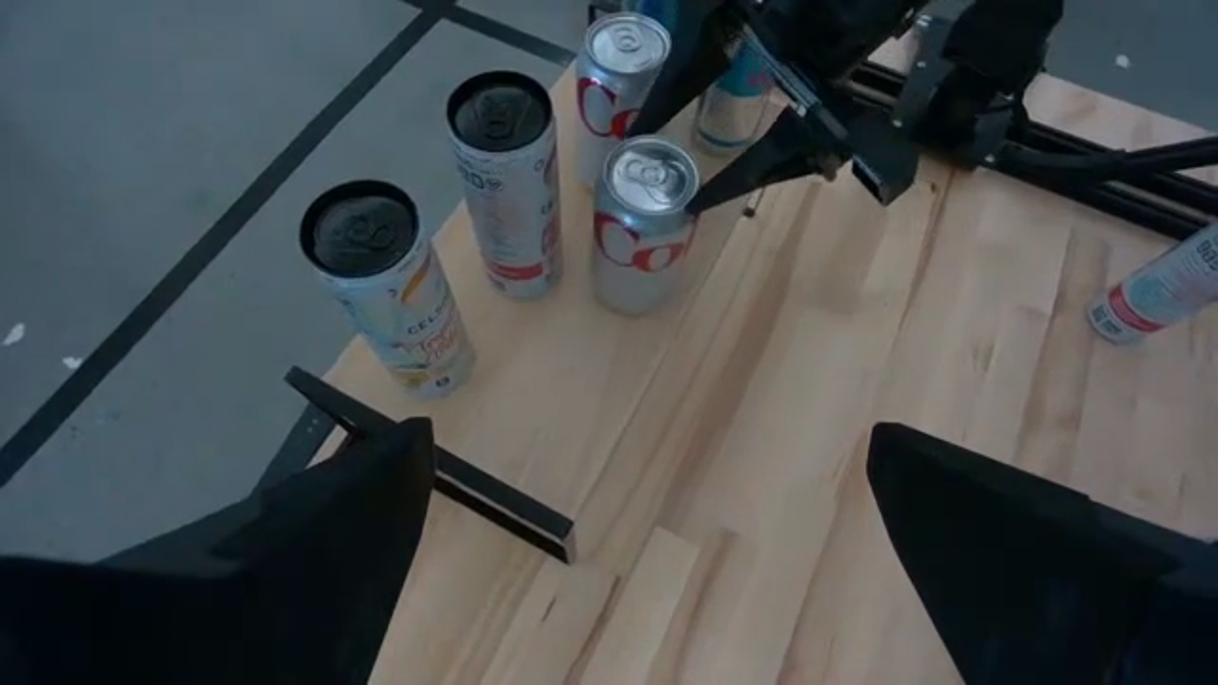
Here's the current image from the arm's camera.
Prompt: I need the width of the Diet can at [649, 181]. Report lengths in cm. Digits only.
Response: 5.8

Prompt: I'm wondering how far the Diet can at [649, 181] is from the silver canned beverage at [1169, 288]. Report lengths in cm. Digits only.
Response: 52.1

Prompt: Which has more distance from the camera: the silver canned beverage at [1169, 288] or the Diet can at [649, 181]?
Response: silver canned beverage

